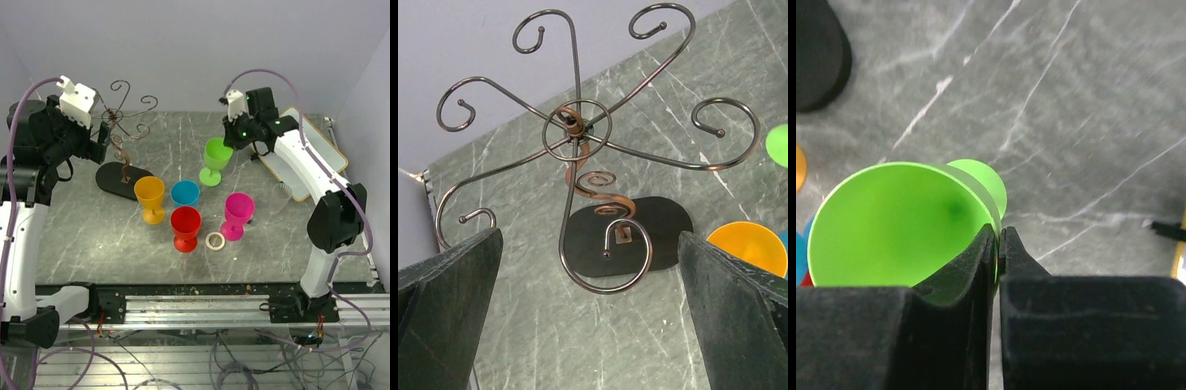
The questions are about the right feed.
Prompt: Is the distance from the camera to point <843, 197> smaller than the distance from the camera to point <1055, 211>?
[a] Yes
[b] No
Response: [a]

Prompt: Distance from point <1119, 147> to point <843, 197>?
[a] 52.0 cm
[b] 27.8 cm
[c] 97.1 cm
Response: [b]

Prompt: Along the optical axis, what's the offset from point <850, 277> to point <1119, 147>?
[a] 4.6 cm
[b] 7.1 cm
[c] 11.0 cm
[d] 17.0 cm
Response: [d]

Prompt: depth of point <819, 198>
[a] 36.2 cm
[b] 58.6 cm
Response: [a]

Prompt: What distance separates point <850, 277> from point <1055, 211>?
[a] 12.0 cm
[b] 22.6 cm
Response: [b]

Prompt: Depth check: is point <1077, 91> in front of point <1021, 300> from the camera's point of view?
[a] Yes
[b] No
Response: [b]

